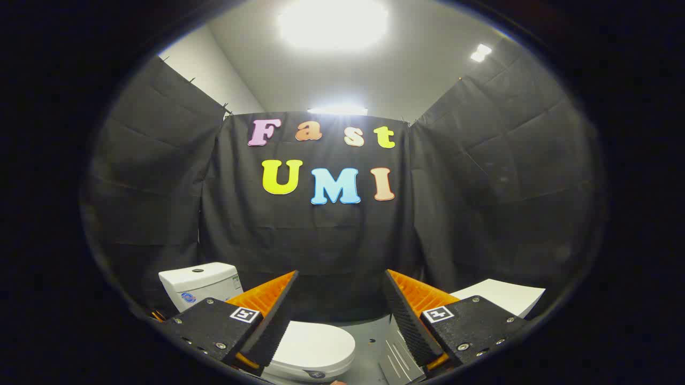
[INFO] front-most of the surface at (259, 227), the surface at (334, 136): surface at (259, 227)
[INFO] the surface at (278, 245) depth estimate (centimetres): 106.6
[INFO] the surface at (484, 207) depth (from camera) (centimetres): 66.9
